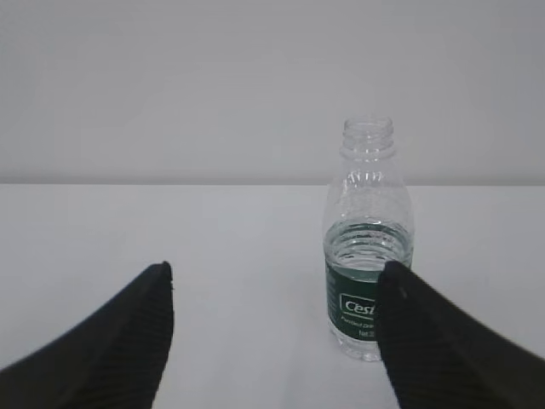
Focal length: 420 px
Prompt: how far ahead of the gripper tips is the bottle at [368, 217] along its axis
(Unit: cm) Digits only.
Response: 13.6

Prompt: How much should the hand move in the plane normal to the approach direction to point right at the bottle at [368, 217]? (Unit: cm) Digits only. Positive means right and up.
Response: [+6.5, -5.5]

